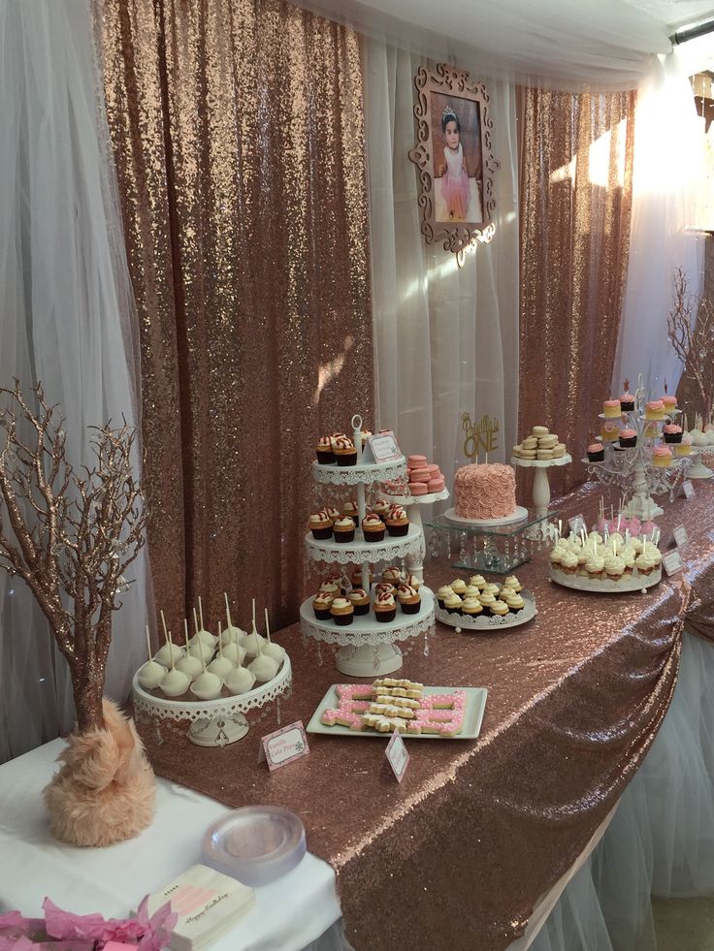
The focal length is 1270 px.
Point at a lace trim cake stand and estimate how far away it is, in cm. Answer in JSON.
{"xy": [366, 630], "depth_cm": 267.0}
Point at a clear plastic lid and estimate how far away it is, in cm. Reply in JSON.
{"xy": [255, 843], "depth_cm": 220.8}
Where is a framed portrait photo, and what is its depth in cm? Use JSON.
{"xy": [454, 158], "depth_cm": 352.0}
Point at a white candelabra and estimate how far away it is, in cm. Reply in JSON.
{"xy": [640, 462], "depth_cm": 394.9}
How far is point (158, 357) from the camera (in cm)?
272.0
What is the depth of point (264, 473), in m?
3.015
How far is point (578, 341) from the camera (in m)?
4.353
